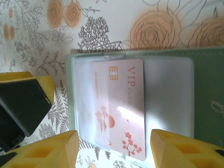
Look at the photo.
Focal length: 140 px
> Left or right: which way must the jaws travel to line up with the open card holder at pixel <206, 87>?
Right.
